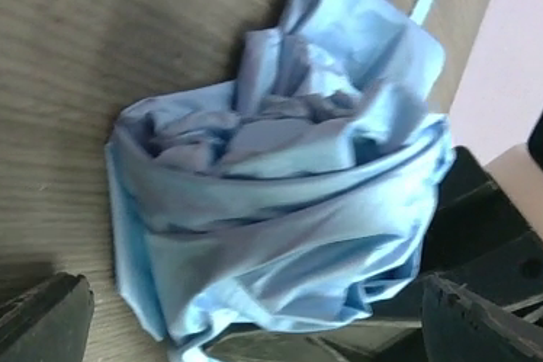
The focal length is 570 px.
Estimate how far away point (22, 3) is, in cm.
11.3
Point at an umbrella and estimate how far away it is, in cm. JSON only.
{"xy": [280, 211], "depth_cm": 14.0}
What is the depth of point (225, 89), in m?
0.186
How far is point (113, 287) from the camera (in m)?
0.176
